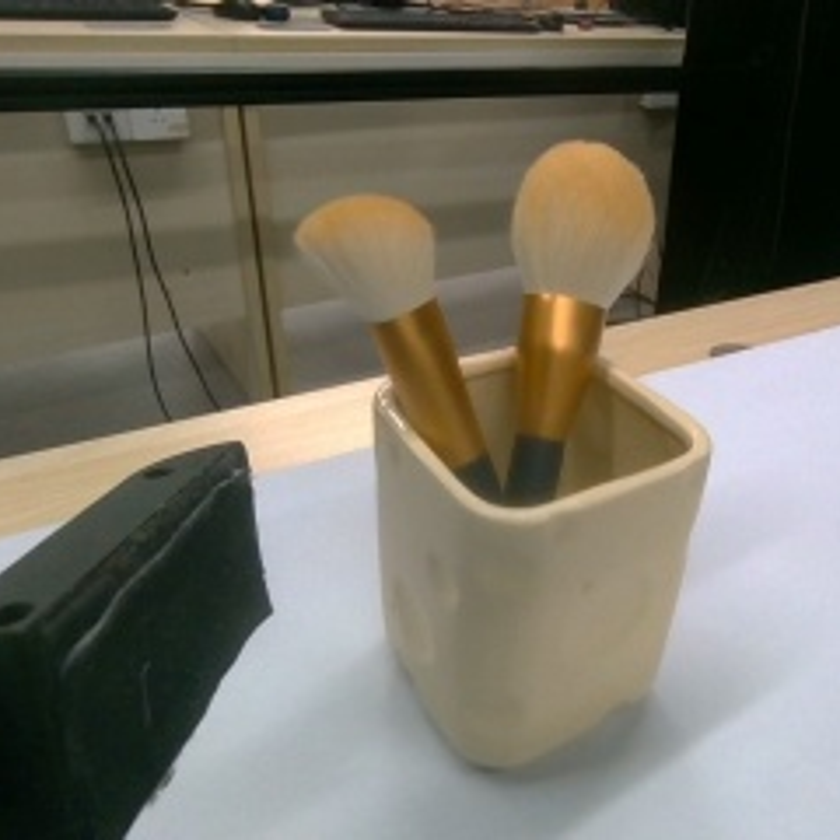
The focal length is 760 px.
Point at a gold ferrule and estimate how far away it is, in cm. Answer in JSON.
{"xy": [565, 320], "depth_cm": 23.9}
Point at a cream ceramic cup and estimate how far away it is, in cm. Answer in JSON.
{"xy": [526, 589], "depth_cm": 19.5}
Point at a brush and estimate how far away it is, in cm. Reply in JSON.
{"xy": [369, 236], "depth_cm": 18.7}
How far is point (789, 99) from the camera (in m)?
1.405
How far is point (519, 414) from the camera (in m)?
0.247
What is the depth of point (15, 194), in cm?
113.5
